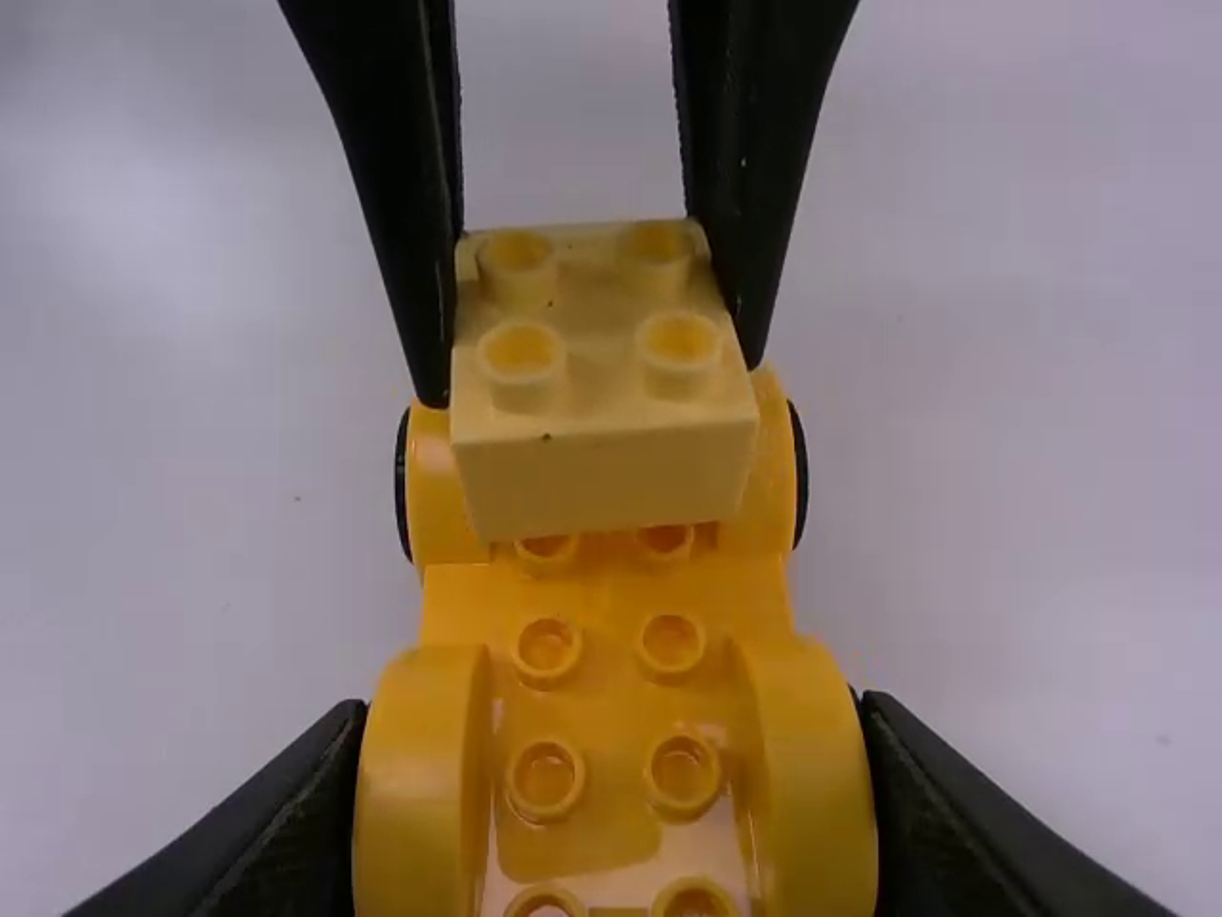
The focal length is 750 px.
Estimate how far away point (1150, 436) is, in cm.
14.2
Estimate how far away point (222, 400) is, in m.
0.148
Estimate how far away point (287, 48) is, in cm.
23.4
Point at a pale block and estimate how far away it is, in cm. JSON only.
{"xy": [604, 394], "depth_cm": 8.3}
